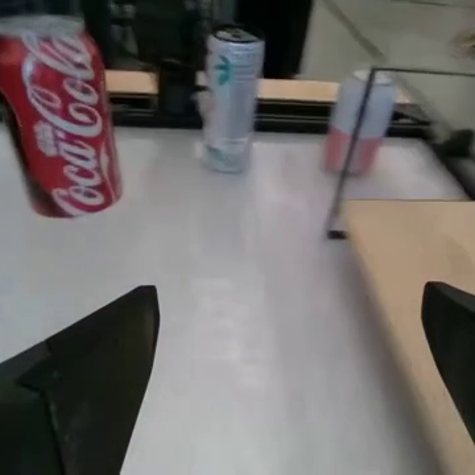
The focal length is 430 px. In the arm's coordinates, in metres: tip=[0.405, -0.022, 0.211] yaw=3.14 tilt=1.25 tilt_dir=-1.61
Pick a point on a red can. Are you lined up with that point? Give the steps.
Red can: pixel (44, 50)
Going straight down, the gripper lands: below the image
Offset right in the image ≈ -0.124 m
Offset up in the image ≈ 0.169 m
Image right, in the arm's axes = (cos(yaw), sin(yaw)) = (cos(3.14), sin(3.14)) = (-1.000, 0.002)
Image up, in the arm's axes = (-sin(yaw), cos(yaw)) = (-0.002, -1.000)
Move = offset right × image right + offset up × image up = -0.124 × (-1.000, 0.002) + 0.169 × (-0.002, -1.000) = (0.124, -0.169) m
Target = tip + move = (0.405, -0.022) + (0.124, -0.169) = (0.529, -0.191) m
Length of the move = √(0.124² + (-0.169)²) = 0.210 m
Lined up (within 0.02 m)? 0.210 ≥ 0.02, so no
